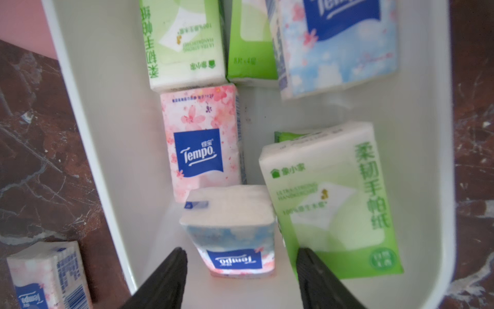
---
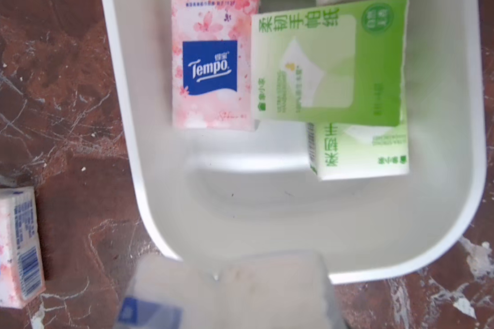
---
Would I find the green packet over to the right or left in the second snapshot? Right
